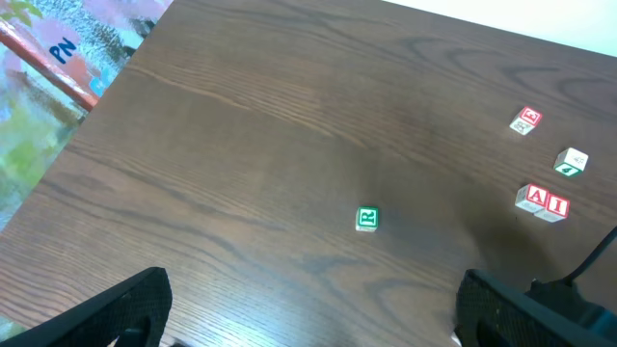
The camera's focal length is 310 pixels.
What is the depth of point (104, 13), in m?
0.807
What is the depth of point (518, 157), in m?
0.522
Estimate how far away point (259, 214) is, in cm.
50.4
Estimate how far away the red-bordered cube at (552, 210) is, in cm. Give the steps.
True span: about 3.9 cm
Endpoints: (548, 221), (558, 197)
Apparent span = sqrt((558 - 548)^2 + (221 - 197)^2) = 26 px
Depth = focal length * true span / apparent span = 310 * 3.9 / 26 = 46.5 cm
